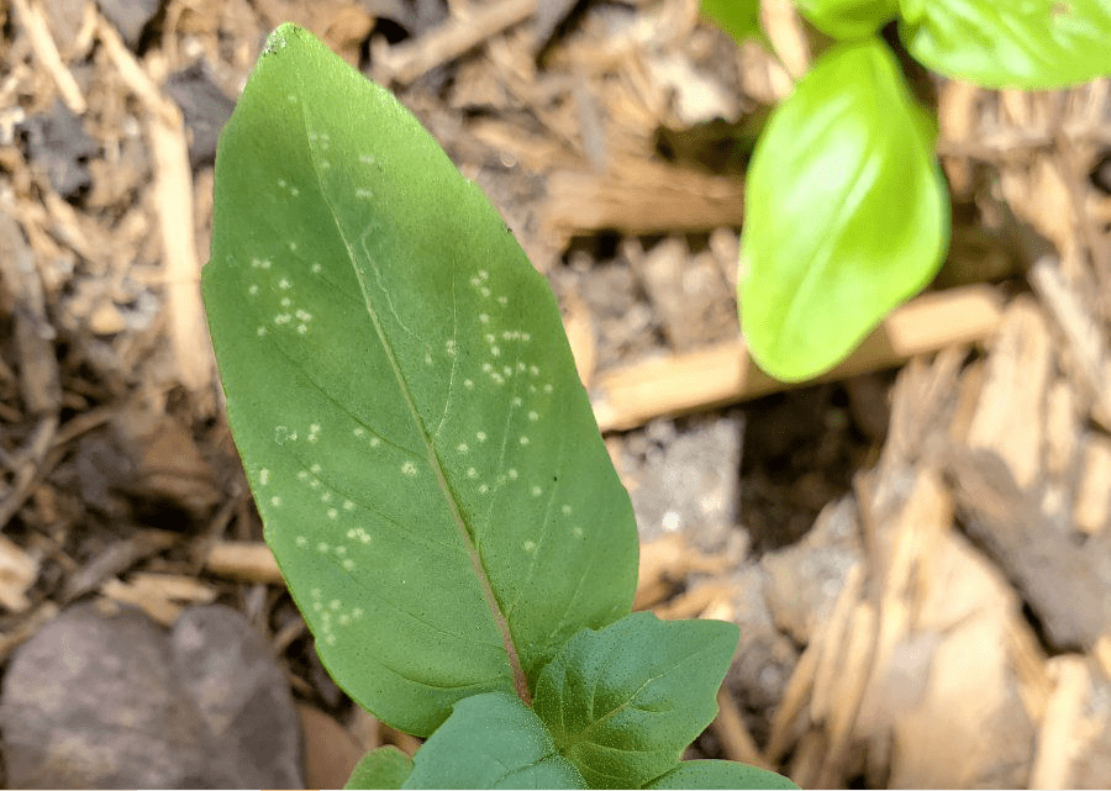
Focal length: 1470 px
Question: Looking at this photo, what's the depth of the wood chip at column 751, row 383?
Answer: 178 millimeters

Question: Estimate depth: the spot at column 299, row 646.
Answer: 163 millimeters

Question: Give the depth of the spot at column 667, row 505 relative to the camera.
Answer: 182 millimeters

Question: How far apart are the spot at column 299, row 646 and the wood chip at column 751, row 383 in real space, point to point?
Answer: 62 millimeters

